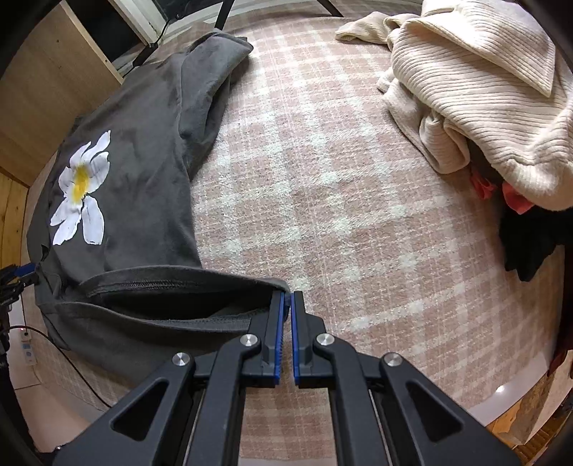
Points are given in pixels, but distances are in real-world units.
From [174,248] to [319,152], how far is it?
6.11 inches

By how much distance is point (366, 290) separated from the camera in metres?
0.160

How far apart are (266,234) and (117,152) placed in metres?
0.230

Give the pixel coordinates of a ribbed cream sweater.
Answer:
(484, 90)

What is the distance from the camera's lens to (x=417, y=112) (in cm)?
15.7

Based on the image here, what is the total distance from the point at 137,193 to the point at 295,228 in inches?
6.79

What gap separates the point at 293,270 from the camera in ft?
0.556

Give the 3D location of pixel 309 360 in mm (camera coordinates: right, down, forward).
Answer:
(9, 45, 74)

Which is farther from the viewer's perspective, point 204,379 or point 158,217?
point 158,217

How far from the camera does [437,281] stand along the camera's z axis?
0.502 feet

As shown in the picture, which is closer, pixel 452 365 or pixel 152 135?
pixel 452 365

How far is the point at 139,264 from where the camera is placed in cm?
18.1

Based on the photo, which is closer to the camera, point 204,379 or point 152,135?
point 204,379

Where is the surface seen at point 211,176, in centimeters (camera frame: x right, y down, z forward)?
(-7.0, -5.9, 19.2)

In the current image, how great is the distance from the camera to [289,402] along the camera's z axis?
15.1cm

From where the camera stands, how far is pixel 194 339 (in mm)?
157

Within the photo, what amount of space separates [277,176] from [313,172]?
0.102 ft

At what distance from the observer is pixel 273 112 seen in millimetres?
197
